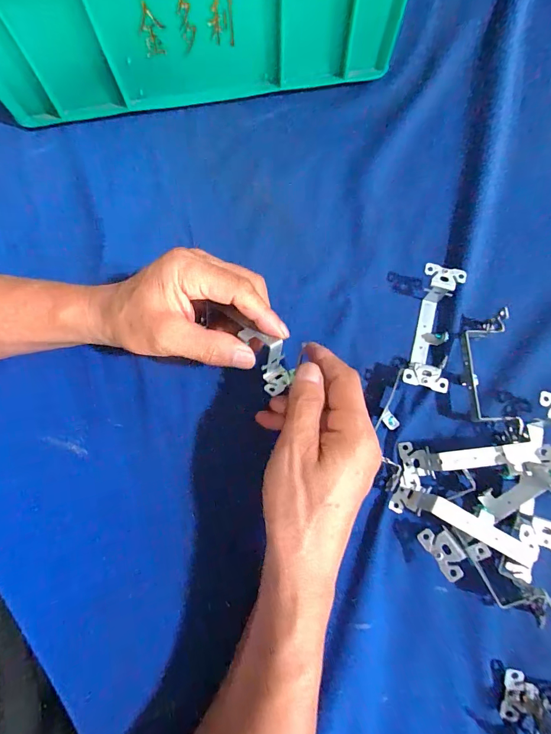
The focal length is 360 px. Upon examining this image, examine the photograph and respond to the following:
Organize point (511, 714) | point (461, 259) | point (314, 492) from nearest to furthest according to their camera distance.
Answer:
1. point (314, 492)
2. point (511, 714)
3. point (461, 259)

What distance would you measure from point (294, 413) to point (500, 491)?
0.164 metres

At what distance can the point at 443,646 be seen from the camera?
0.808 ft

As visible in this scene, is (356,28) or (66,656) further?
(356,28)

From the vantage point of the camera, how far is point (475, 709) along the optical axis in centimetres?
23.8

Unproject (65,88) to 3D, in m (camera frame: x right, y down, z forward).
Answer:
(-0.202, -0.267, 0.346)

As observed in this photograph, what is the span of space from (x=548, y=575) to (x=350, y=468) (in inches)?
7.10

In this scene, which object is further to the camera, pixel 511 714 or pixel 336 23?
pixel 336 23

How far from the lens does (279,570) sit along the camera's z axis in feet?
0.665

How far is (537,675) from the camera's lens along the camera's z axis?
0.235 meters

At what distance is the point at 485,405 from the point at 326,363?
0.143 meters

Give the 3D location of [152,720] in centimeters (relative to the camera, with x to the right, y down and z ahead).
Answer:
(-8.1, 23.3, 23.7)

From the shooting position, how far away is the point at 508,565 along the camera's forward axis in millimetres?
255

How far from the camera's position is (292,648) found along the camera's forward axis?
188mm

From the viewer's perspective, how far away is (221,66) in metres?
0.352

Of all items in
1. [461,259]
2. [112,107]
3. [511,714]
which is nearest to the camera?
[511,714]

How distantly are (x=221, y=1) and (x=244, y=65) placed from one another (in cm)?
5.5

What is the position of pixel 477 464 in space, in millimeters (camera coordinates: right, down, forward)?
(141, 67, 250)

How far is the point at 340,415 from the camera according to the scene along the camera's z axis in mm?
221

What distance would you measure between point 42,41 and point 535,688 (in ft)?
2.006

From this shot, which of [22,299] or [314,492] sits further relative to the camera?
[22,299]

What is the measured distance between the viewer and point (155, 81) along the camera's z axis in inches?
13.94

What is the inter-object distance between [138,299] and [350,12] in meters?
0.334
